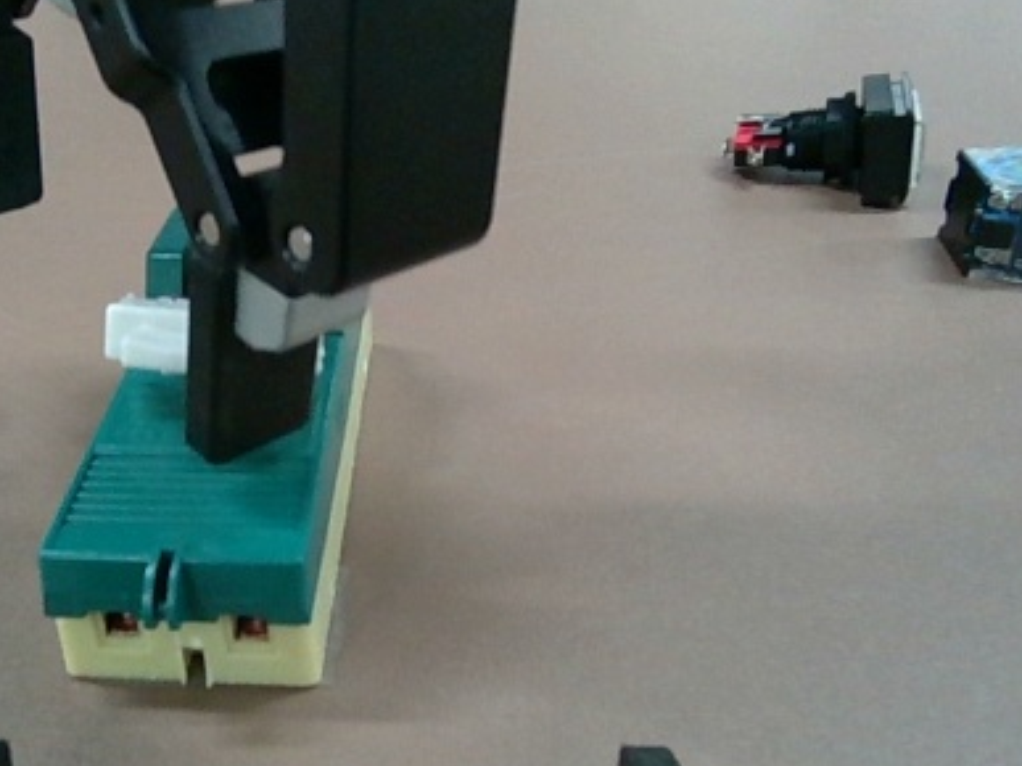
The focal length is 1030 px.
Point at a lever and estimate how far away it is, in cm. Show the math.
Pixel: (149, 336)
Opposite edges: (145, 299), (145, 371)
Size in pixels = 371 - 299 = 72 px
Actual size ≈ 1.3 cm
Depth = focal length × actual size / size in pixels = 1030 × 1.3 / 72 = 18.6 cm
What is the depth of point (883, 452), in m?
0.230
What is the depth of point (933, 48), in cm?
52.7
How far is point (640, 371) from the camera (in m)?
0.261
